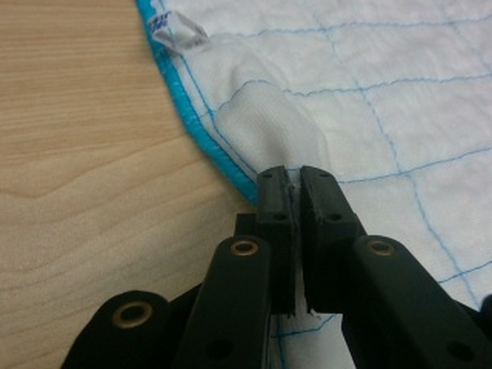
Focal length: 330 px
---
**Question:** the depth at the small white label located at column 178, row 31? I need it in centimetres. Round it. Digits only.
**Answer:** 15

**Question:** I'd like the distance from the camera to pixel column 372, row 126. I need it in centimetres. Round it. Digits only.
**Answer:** 15

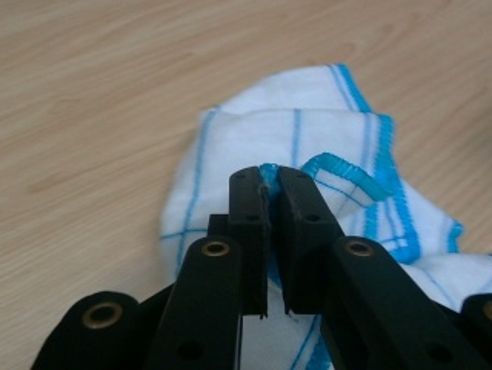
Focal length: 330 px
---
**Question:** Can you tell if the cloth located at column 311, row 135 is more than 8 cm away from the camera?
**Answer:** Yep

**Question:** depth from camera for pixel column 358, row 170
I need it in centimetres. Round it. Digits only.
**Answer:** 17

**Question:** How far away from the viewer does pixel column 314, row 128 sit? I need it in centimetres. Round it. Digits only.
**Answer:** 19

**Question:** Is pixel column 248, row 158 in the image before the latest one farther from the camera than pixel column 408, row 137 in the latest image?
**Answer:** Nope

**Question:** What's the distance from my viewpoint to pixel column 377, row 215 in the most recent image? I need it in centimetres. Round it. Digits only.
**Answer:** 17

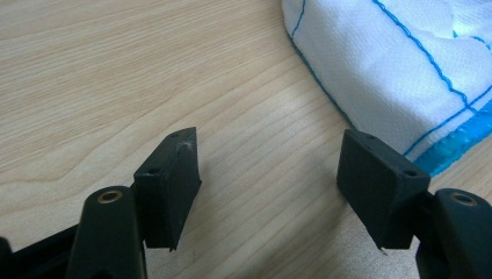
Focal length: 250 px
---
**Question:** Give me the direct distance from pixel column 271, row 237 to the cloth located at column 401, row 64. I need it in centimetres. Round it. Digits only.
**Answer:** 8

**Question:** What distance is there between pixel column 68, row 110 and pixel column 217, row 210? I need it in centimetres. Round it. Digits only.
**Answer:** 9

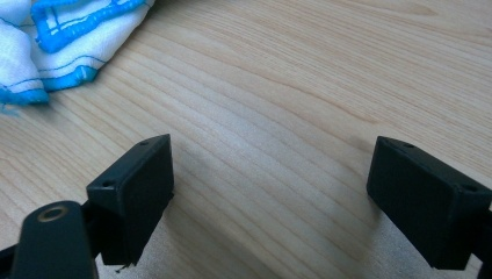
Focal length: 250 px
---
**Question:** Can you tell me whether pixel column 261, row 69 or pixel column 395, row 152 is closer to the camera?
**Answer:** pixel column 395, row 152

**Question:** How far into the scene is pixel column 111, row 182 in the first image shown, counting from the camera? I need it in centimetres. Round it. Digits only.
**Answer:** 12

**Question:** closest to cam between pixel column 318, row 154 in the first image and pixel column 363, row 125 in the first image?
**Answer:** pixel column 318, row 154 in the first image

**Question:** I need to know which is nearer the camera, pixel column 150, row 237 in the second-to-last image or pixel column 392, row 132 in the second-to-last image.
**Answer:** pixel column 150, row 237 in the second-to-last image

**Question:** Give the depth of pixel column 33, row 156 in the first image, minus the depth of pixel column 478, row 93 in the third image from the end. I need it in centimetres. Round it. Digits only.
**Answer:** -13

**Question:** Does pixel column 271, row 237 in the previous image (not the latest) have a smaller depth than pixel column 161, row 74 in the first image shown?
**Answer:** Yep

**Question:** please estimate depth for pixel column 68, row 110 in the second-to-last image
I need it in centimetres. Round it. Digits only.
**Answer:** 12

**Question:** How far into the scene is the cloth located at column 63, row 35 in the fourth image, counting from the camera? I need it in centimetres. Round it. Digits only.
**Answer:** 13

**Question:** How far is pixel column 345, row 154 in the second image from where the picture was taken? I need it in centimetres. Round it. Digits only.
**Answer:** 18

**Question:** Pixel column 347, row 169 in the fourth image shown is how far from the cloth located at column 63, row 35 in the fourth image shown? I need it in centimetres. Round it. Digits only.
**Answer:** 15

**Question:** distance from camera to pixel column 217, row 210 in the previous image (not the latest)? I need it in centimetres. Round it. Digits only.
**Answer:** 10

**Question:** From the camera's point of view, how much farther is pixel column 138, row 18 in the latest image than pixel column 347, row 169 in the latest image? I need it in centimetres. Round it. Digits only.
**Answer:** 3

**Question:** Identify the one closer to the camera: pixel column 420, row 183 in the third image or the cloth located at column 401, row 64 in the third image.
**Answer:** pixel column 420, row 183 in the third image

